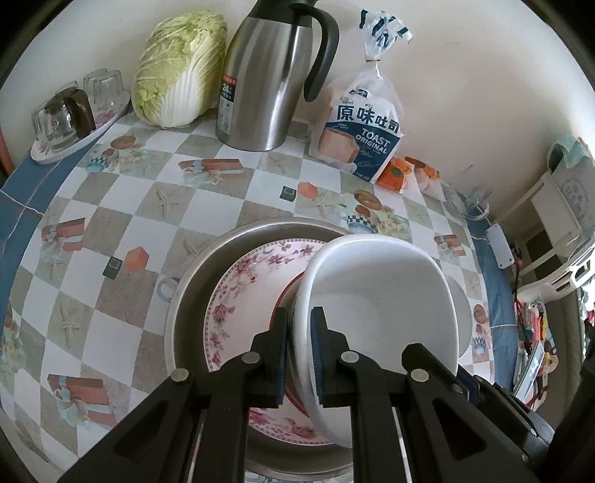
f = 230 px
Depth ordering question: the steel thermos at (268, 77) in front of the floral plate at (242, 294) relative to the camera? No.
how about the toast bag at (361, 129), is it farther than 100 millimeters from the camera Yes.
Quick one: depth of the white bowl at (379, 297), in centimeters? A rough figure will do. 15 centimeters.
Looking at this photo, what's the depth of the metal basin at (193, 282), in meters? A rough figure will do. 0.16 meters or so.
